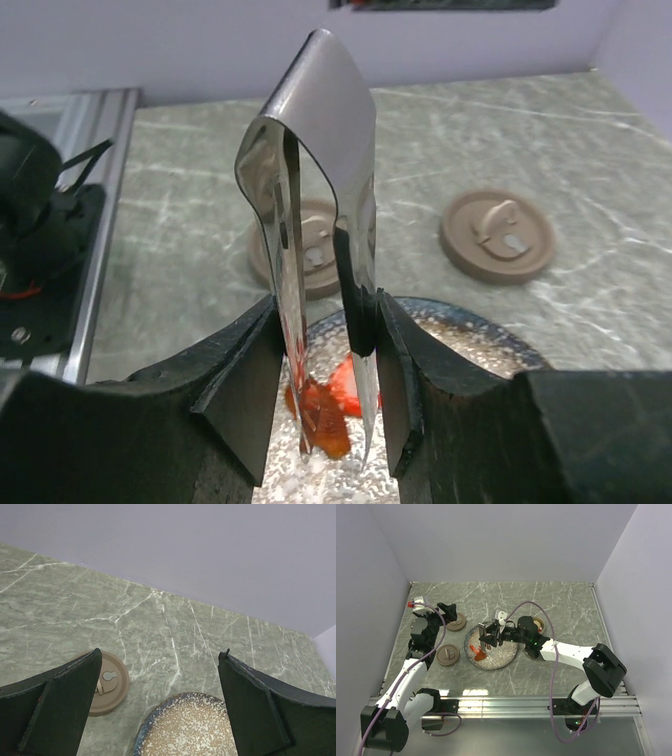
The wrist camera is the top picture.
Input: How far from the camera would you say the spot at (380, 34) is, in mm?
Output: ~579 millimeters
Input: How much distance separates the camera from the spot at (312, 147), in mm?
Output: ~93 millimeters
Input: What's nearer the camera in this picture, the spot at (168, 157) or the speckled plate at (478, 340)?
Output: the speckled plate at (478, 340)
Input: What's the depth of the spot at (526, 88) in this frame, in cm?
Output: ~62 centimeters
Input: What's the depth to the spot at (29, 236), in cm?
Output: ~34 centimeters
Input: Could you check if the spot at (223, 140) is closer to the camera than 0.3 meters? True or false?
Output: false
